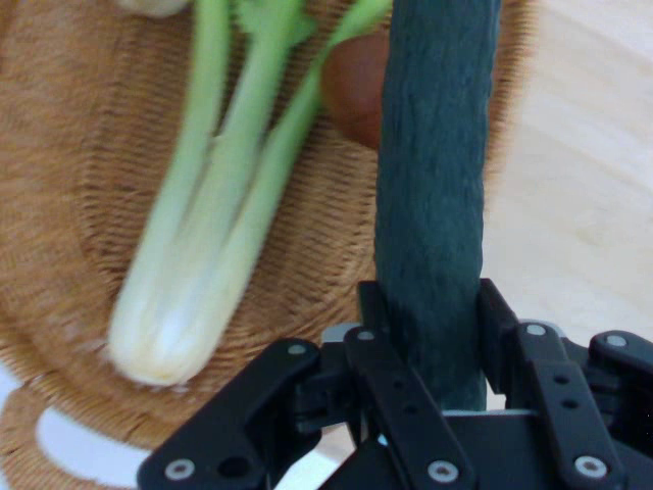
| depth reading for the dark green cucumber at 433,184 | 17.1 cm |
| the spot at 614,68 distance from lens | 38.1 cm |
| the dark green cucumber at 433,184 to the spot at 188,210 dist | 18.9 cm |
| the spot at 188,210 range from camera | 32.9 cm |
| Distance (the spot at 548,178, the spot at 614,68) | 7.8 cm |
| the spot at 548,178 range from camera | 37.8 cm |
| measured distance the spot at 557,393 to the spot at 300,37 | 29.3 cm |
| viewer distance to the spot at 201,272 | 32.4 cm |
